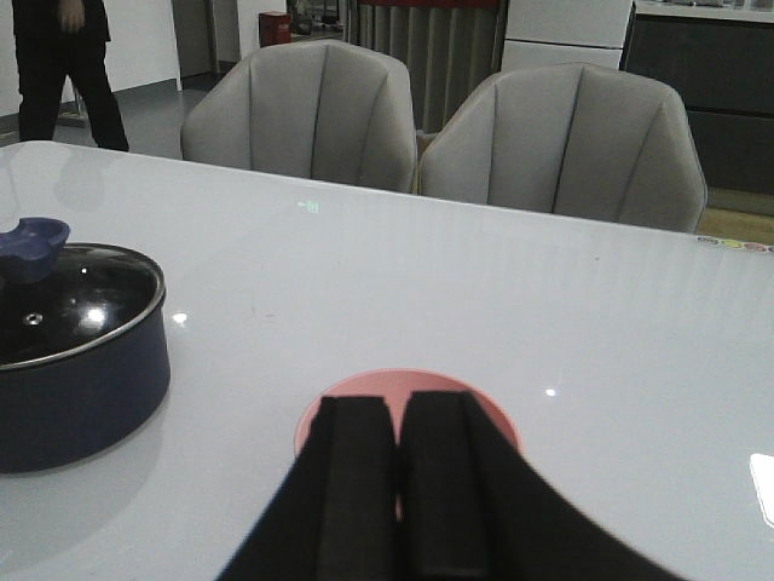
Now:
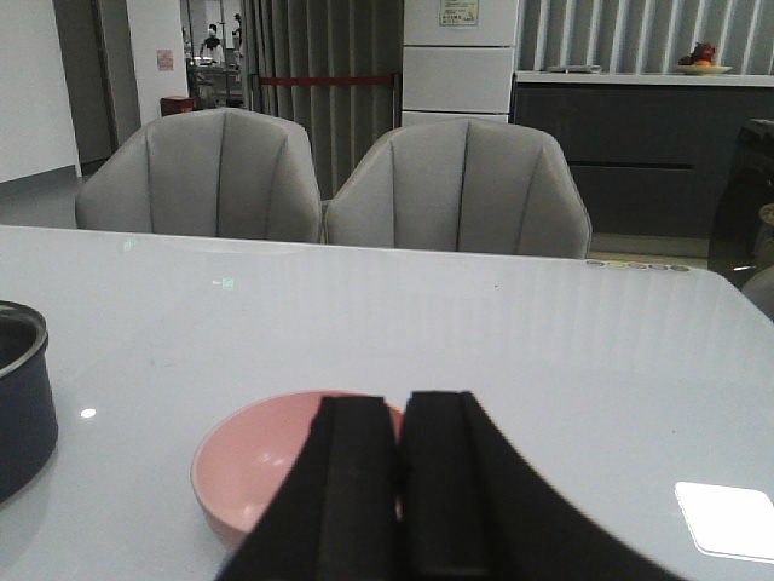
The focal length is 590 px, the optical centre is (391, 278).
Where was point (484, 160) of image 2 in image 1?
[595, 111]
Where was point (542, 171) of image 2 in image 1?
[659, 129]
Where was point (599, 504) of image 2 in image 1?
[690, 517]
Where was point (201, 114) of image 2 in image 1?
[304, 44]
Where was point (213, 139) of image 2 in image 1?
[314, 73]
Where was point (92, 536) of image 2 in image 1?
[200, 482]
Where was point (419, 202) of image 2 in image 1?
[518, 153]
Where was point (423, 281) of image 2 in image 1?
[519, 246]
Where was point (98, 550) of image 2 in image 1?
[206, 496]
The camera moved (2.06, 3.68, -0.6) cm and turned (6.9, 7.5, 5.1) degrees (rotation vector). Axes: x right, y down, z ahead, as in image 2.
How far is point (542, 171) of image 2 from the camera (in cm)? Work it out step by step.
Same point in image 1: (659, 129)
Lens distortion: small
Without the rotation = (659, 129) rotated by (-6.9, -7.5, -5.1) degrees = (555, 190)
Parallax in y = 190 - 171 = 19 px
Pixels from centre = 190 - 278 = -88 px
Depth = (focal length * move down - pixels from centre * move ahead) / parallax = (590 * 3.68 - (-88) * (-0.6)) / 19 = (2171.2 - 52.8) / 19 = 2118.4 / 19 = 111.5 cm
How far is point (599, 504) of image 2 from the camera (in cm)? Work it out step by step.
Same point in image 1: (690, 517)
Lens distortion: small
Without the rotation = (690, 517) rotated by (-6.9, -7.5, -5.1) degrees = (634, 562)
Parallax in y = 562 - 504 = 58 px
Pixels from centre = 562 - 278 = 284 px
Depth = (focal length * move down - pixels from centre * move ahead) / parallax = (590 * 3.68 - 284 * (-0.6)) / 58 = (2171.2 - (-170.4)) / 58 = 2341.6 / 58 = 40.4 cm
